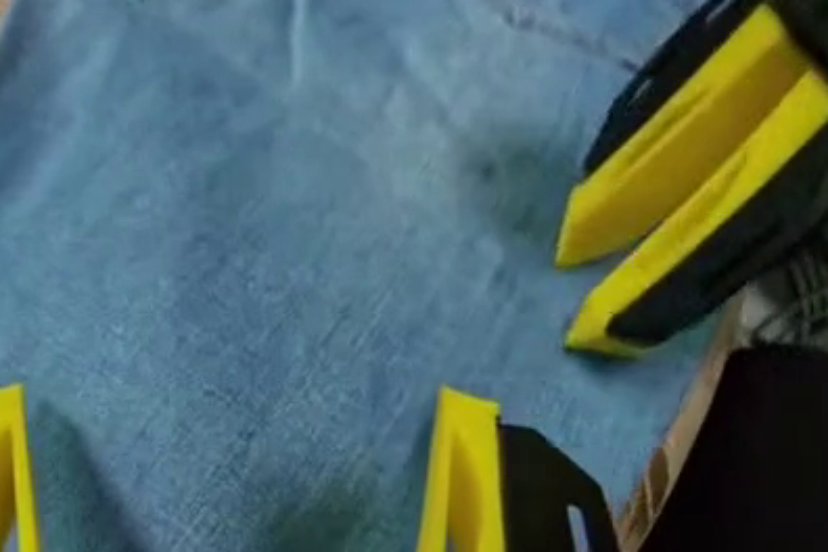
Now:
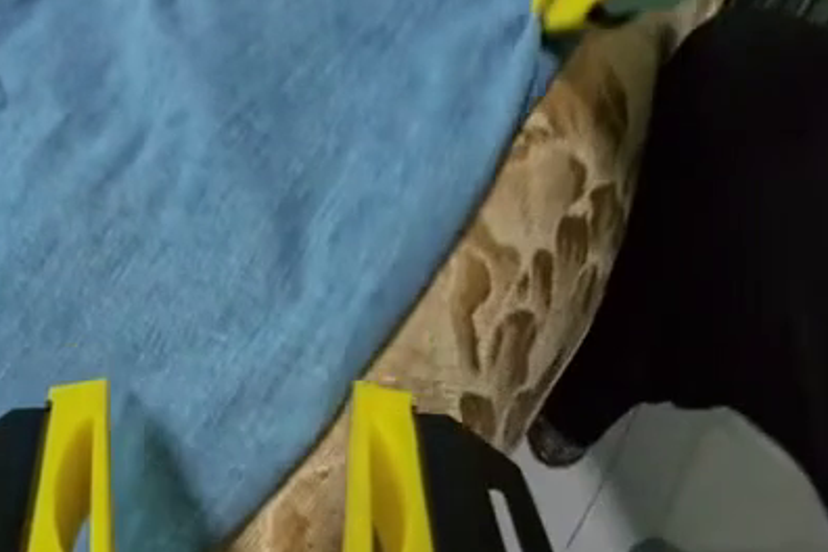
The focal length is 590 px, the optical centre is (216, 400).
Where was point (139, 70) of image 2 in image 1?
[99, 424]
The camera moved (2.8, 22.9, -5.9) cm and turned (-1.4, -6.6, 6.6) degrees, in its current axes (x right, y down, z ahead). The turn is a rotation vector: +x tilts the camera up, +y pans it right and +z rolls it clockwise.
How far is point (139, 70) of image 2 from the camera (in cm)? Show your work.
Same point in image 1: (99, 424)
Lens distortion: too large to triangulate
Estimated depth ≈ 35.7 cm
